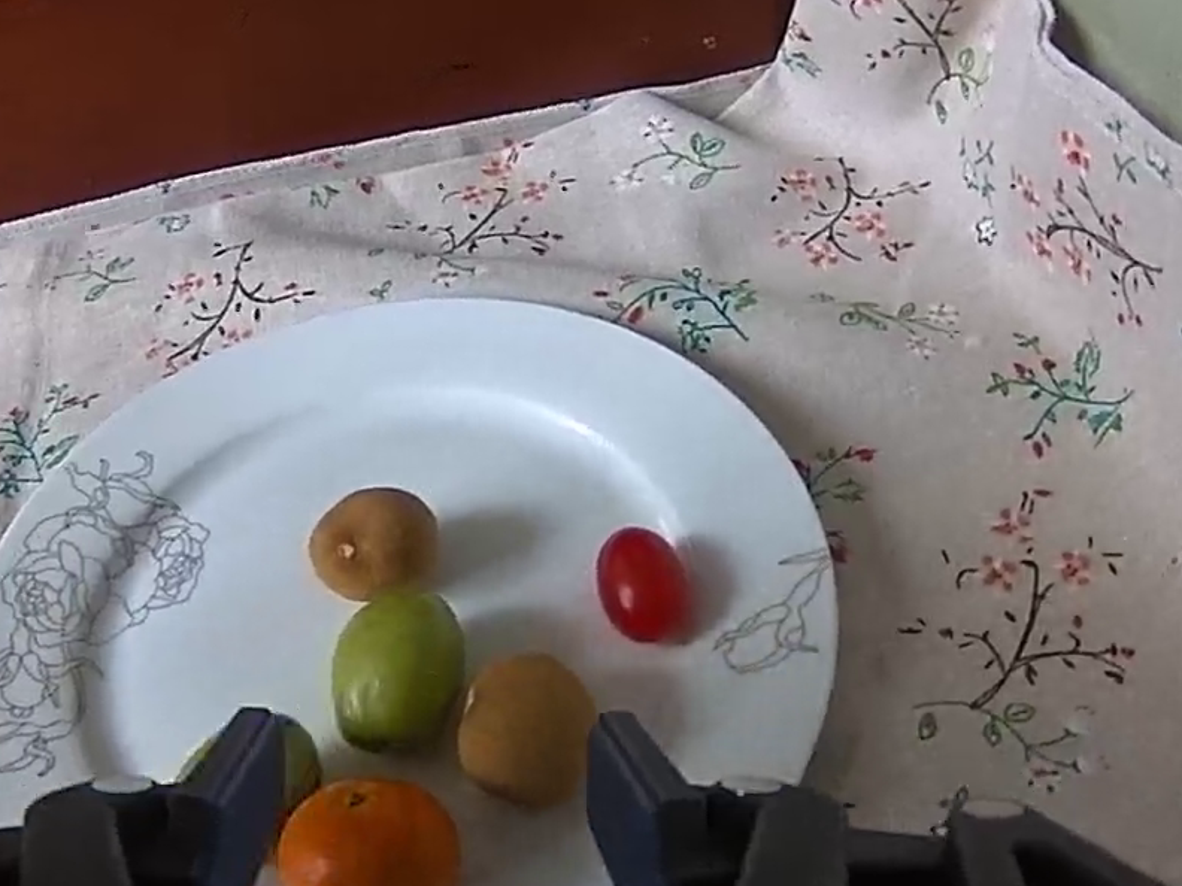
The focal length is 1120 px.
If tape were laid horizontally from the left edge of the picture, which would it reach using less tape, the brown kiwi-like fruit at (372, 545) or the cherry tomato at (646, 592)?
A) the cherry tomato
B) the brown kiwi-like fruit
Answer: B
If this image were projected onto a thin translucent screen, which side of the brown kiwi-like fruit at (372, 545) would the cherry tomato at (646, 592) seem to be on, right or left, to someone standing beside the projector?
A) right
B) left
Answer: A
